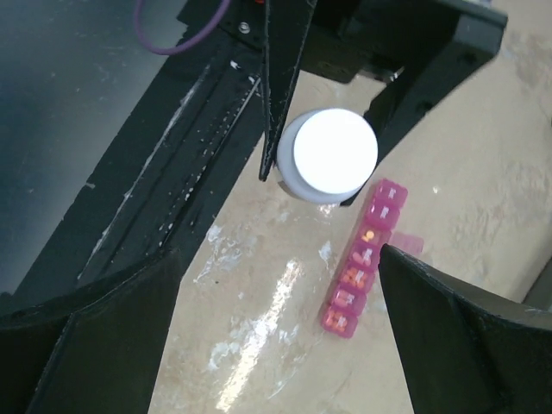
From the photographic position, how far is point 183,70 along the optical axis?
16.67 inches

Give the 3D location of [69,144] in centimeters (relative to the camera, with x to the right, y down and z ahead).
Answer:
(-25.1, -8.0, 39.4)

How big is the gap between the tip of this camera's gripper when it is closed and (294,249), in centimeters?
27.6

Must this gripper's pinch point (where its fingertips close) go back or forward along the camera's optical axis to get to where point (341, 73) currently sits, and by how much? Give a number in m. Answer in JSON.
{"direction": "forward", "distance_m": 0.066}

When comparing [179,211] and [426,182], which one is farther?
[426,182]

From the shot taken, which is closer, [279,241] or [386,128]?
[386,128]

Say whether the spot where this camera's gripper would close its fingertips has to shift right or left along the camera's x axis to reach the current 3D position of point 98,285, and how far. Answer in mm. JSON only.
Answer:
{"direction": "left", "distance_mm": 53}

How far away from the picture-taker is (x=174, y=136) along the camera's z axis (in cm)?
41.4

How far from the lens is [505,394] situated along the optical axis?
0.067 meters

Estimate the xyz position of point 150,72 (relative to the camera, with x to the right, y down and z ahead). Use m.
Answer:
(-0.164, -0.174, 0.417)

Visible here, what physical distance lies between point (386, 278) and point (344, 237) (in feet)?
0.981

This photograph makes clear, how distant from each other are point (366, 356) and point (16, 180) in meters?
0.463

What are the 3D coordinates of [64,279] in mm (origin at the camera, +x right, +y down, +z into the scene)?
(-246, 75, 378)

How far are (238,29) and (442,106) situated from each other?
0.297 metres

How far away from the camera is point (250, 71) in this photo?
0.440 metres

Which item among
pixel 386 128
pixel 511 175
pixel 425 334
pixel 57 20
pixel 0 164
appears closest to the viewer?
pixel 425 334

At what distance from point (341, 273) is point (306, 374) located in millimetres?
129

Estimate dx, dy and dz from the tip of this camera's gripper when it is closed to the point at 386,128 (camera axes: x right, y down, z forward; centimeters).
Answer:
(5.8, -6.4, 3.6)

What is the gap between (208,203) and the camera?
417mm

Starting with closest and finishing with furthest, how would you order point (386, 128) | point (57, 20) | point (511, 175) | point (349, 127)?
point (349, 127) → point (386, 128) → point (57, 20) → point (511, 175)

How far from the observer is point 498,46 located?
5.48 inches

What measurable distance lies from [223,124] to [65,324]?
0.383m

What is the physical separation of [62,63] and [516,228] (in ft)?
2.059

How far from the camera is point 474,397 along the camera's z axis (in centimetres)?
7.6

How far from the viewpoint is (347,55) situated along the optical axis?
19.3 cm

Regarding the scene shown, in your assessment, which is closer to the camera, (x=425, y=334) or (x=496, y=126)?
(x=425, y=334)

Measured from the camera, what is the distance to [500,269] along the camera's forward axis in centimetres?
45.8
